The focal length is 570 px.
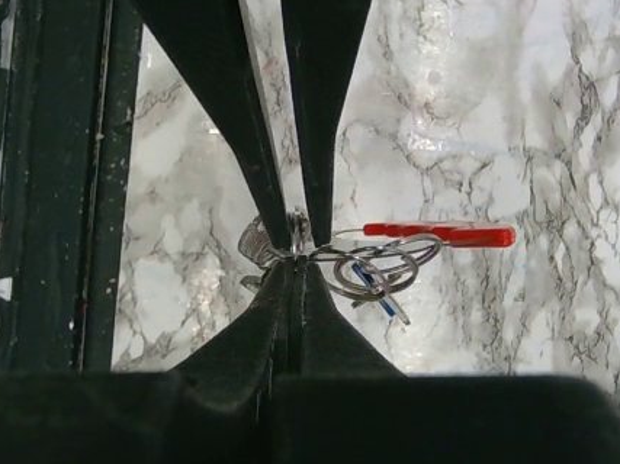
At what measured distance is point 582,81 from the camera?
0.368 metres

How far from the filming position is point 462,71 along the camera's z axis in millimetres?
374

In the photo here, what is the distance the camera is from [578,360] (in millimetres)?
379

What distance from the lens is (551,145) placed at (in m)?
0.372

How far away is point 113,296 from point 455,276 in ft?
0.775

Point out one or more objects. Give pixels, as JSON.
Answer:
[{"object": "blue-headed key", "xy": [388, 300]}]

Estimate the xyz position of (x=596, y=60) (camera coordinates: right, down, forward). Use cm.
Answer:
(19.0, -11.4, 36.7)

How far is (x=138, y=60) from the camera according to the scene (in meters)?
0.396

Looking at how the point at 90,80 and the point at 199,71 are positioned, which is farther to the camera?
the point at 90,80

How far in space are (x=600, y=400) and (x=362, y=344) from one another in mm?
59

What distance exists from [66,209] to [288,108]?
0.564 feet

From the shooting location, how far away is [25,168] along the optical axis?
1.318 ft

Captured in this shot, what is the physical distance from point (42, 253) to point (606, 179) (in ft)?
1.277

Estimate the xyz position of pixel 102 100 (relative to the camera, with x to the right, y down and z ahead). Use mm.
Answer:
(-146, -93, 399)

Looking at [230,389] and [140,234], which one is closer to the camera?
[230,389]

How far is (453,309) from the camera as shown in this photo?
0.383 metres

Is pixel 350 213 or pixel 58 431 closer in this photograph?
pixel 58 431

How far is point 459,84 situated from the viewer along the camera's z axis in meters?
0.375
